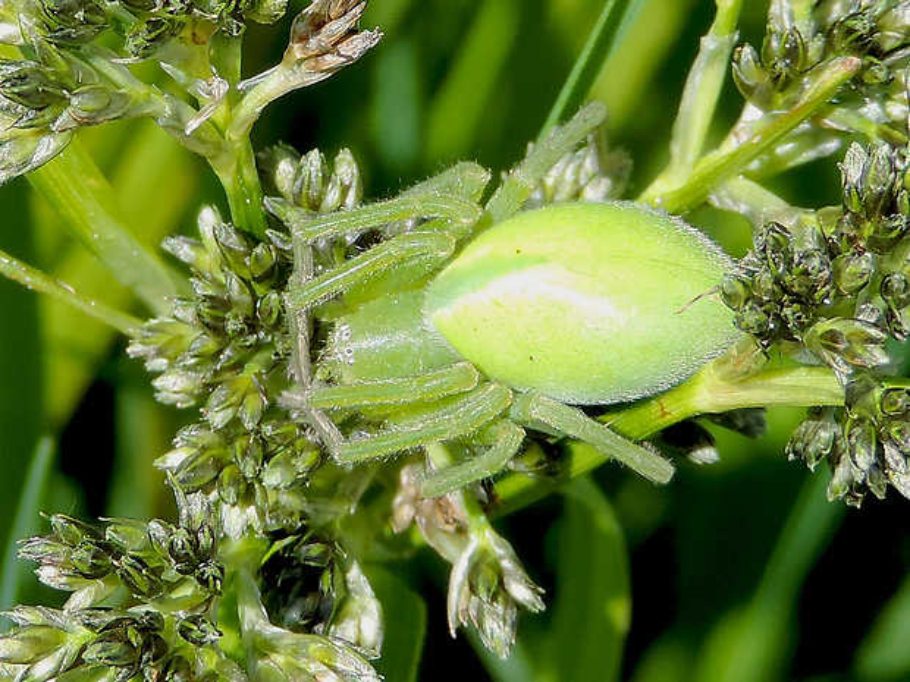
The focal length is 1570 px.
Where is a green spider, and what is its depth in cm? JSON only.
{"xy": [502, 317], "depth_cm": 4.7}
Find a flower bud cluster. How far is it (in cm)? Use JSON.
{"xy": [242, 352], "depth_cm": 5.0}
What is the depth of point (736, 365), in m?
0.05
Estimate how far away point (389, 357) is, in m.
0.05
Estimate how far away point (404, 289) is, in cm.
5.3
